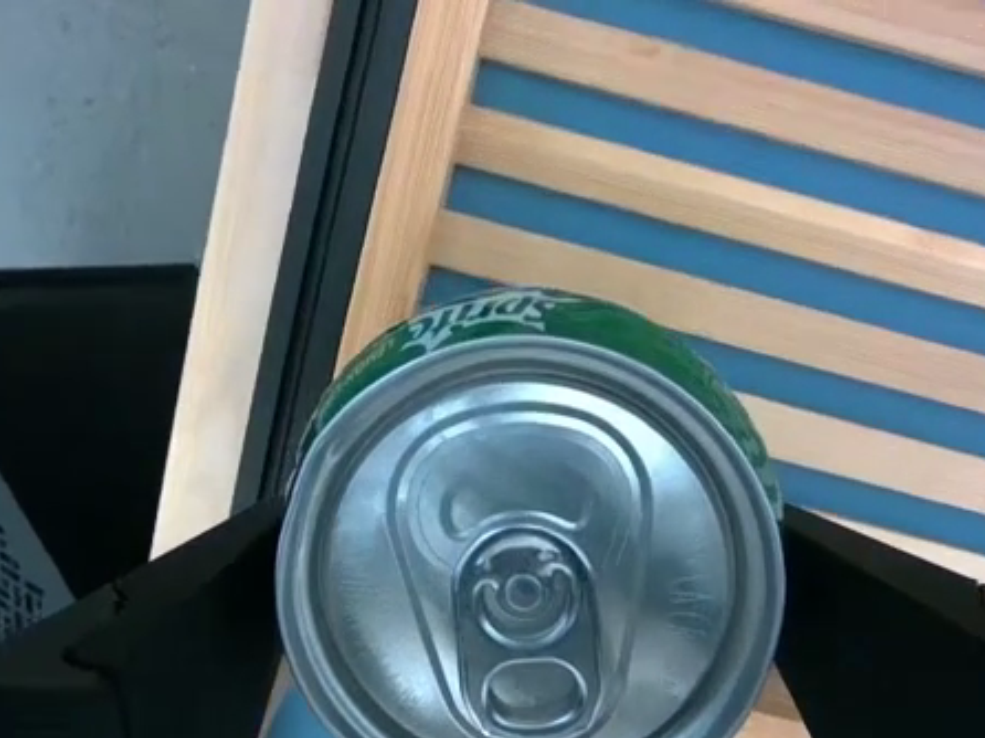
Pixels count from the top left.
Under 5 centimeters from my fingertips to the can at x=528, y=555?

Yes.

